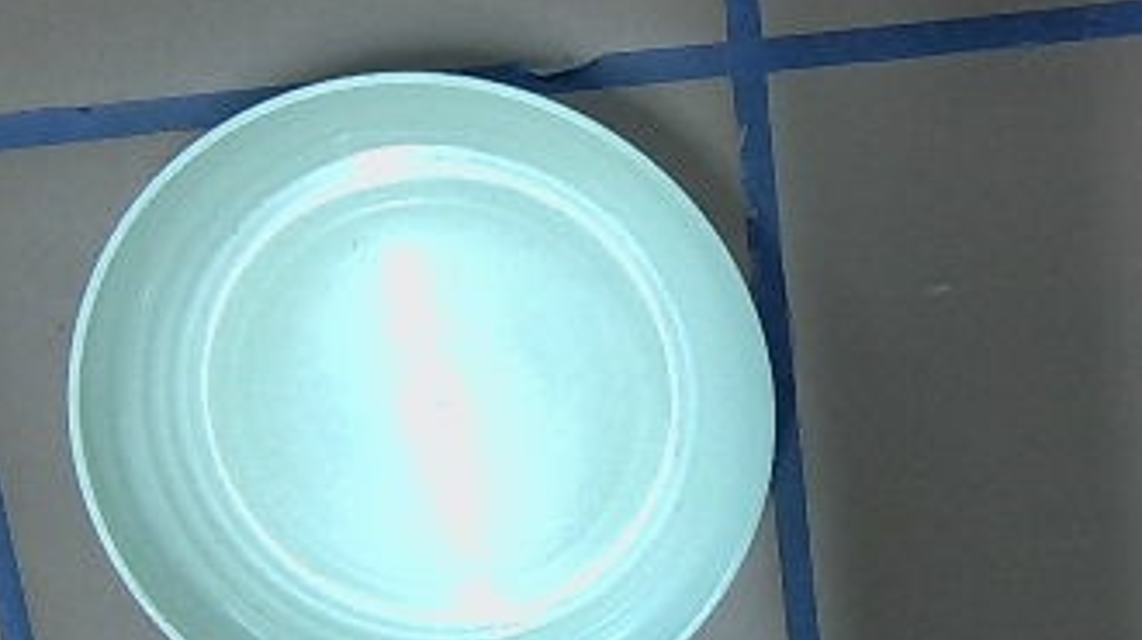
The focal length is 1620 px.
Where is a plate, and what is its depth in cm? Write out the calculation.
Location: (417, 361)
Opposite edges: (72, 347), (769, 463)
Span in pixels = √((769 - 72)² + (463 - 347)²) = 707 px
Actual span ≈ 19.8 cm
Distance = focal length · actual span / span in pixels = 1620 · 19.8 / 707 = 45.4 cm
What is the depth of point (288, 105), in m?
0.438
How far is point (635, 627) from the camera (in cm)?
48.2
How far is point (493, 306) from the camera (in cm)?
46.8
